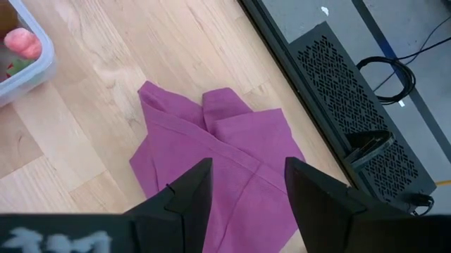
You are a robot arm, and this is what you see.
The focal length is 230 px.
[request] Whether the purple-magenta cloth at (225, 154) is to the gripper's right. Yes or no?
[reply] no
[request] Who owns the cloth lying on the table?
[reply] The photo can't show who owns the cloth.
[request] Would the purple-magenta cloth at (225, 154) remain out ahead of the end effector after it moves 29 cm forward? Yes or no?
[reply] no
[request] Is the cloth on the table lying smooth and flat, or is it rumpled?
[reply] Rumpled, with some folds
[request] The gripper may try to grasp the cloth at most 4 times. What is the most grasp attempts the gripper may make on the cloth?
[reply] The gripper may make at most 4 grasp attempts.
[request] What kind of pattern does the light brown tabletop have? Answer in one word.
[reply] Woodgrain
